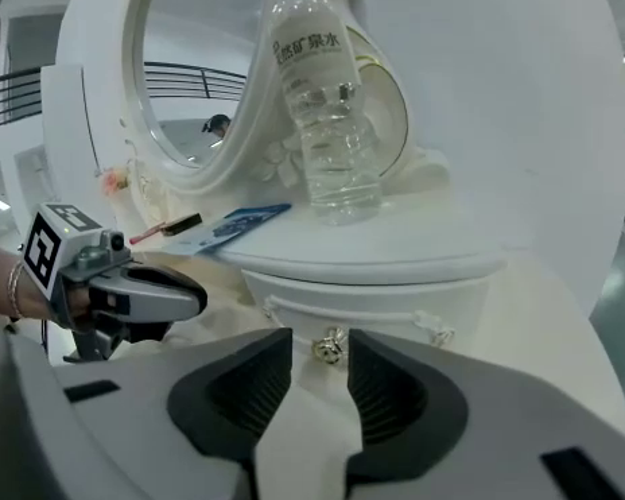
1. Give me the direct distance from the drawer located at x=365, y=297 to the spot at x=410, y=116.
0.174 m
